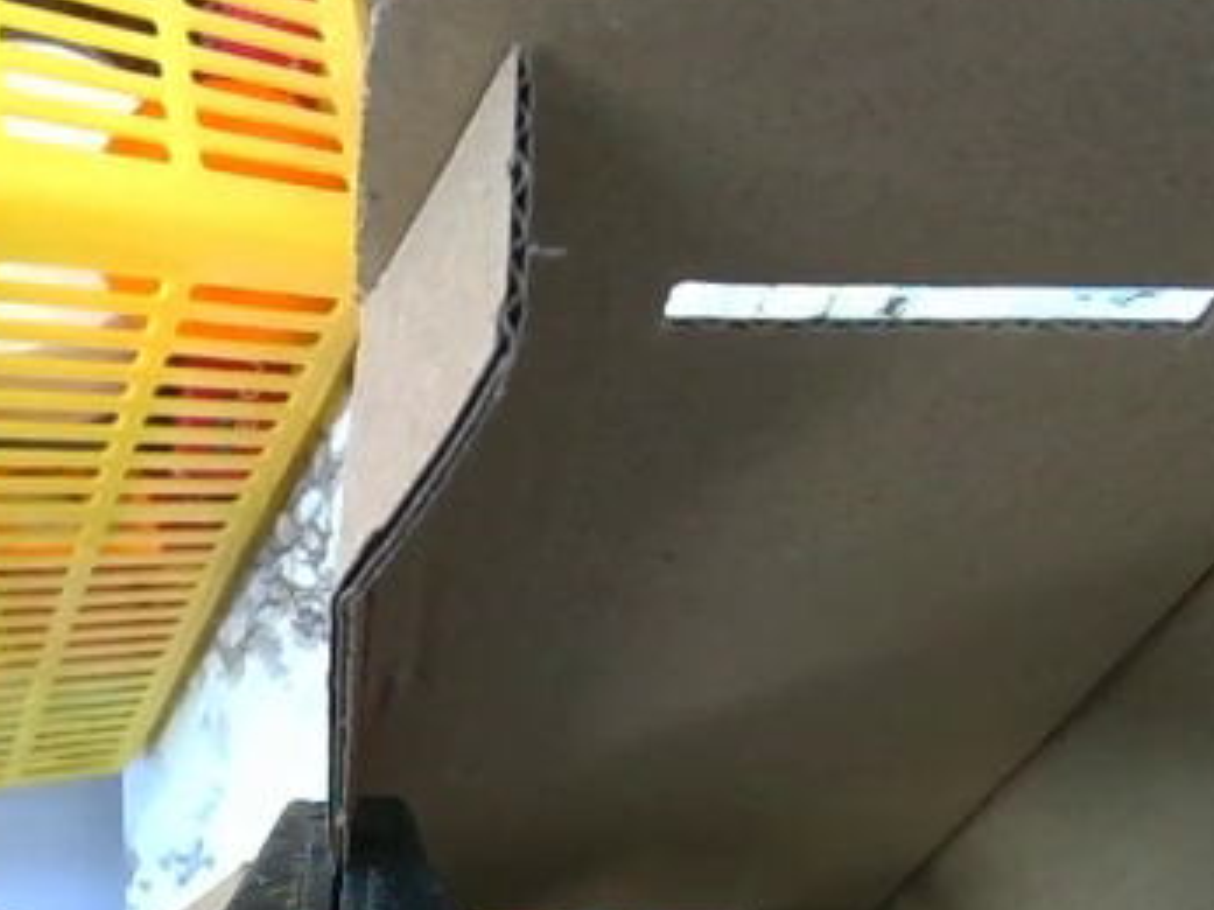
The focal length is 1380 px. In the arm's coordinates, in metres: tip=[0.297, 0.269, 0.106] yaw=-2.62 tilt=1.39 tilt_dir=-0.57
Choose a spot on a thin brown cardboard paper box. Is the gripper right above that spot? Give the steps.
Thin brown cardboard paper box: at (1054, 663)
Where the gripper would land: (955, 842)
Error right in the picture ≈ 0.027 m
Error up in the picture ≈ 0.019 m
Picture right, in the arm's axes = (cos(yaw), sin(yaw)) = (cos(-2.62), sin(-2.62)) = (-0.867, -0.498)
Picture up, in the arm's axes = (-sin(yaw), cos(yaw)) = (0.498, -0.867)
Move = error right * picture right + error up * picture up = 0.027 * (-0.867, -0.498) + 0.019 * (0.498, -0.867) = (-0.014, -0.030) m
Goal = tip + move = (0.297, 0.269) + (-0.014, -0.030) = (0.283, 0.239) m
Length of the move = sqrt((-0.014)^2 + (-0.030)^2) = 0.033 m
Lined up (within 0.02 m)? 0.033 >= 0.02, so no
